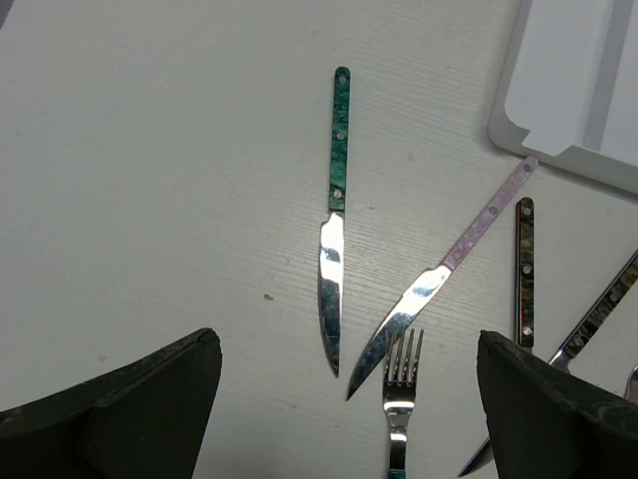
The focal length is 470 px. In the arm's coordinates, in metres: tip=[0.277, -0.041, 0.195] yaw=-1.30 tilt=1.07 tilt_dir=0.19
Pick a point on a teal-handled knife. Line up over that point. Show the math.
Teal-handled knife: pixel (333, 226)
Going straight down, the gripper lands at: (321, 358)
Error right in the image ≈ 0.007 m
Error up in the image ≈ 0.097 m
Image right, in the arm's axes = (cos(yaw), sin(yaw)) = (cos(-1.30), sin(-1.30)) = (0.267, -0.964)
Image up, in the arm's axes = (-sin(yaw), cos(yaw)) = (0.964, 0.267)
Move = error right × image right + error up × image up = 0.007 × (0.267, -0.964) + 0.097 × (0.964, 0.267) = (0.095, 0.019) m
Target = tip + move = (0.277, -0.041) + (0.095, 0.019) = (0.372, -0.022) m
Distance to move = √(0.095² + 0.019²) = 0.097 m
Lined up to begin with (within 0.02 m)? 0.097 ≥ 0.02, so no
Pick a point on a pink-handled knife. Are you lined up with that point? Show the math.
Pink-handled knife: pixel (437, 278)
Going straight down, the gripper lands at: (321, 358)
Error right in the image ≈ 0.086 m
Error up in the image ≈ 0.059 m
Image right, in the arm's axes = (cos(yaw), sin(yaw)) = (cos(-1.30), sin(-1.30)) = (0.267, -0.964)
Image up, in the arm's axes = (-sin(yaw), cos(yaw)) = (0.964, 0.267)
Move = error right × image right + error up × image up = 0.086 × (0.267, -0.964) + 0.059 × (0.964, 0.267) = (0.080, -0.067) m
Target = tip + move = (0.277, -0.041) + (0.080, -0.067) = (0.357, -0.108) m
Distance to move = √(0.080² + (-0.067)²) = 0.104 m
Lined up (within 0.02 m)? 0.104 ≥ 0.02, so no
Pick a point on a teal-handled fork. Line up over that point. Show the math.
Teal-handled fork: pixel (398, 450)
Going straight down, the gripper lands at: (321, 358)
Error right in the image ≈ 0.055 m
Error up in the image ≈ -0.063 m
Image right, in the arm's axes = (cos(yaw), sin(yaw)) = (cos(-1.30), sin(-1.30)) = (0.267, -0.964)
Image up, in the arm's axes = (-sin(yaw), cos(yaw)) = (0.964, 0.267)
Move = error right × image right + error up × image up = 0.055 × (0.267, -0.964) + (-0.063) × (0.964, 0.267) = (-0.046, -0.070) m
Target = tip + move = (0.277, -0.041) + (-0.046, -0.070) = (0.231, -0.111) m
Distance to move = √((-0.046)² + (-0.070)²) = 0.084 m
Lined up to begin with (within 0.02 m)? 0.084 ≥ 0.02, so no
